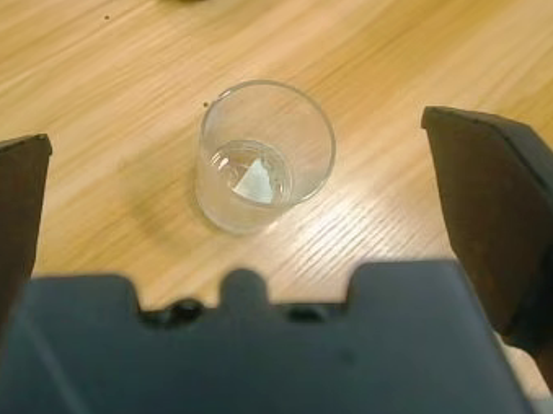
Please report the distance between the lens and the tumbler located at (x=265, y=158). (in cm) 34.0 centimetres
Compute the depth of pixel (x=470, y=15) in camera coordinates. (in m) 0.415 metres
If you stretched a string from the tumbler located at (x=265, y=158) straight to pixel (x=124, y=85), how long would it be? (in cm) 11.2 centimetres
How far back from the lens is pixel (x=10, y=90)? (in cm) 30.9 centimetres
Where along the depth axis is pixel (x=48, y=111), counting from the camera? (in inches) 12.3 inches
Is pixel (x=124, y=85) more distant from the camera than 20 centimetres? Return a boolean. true
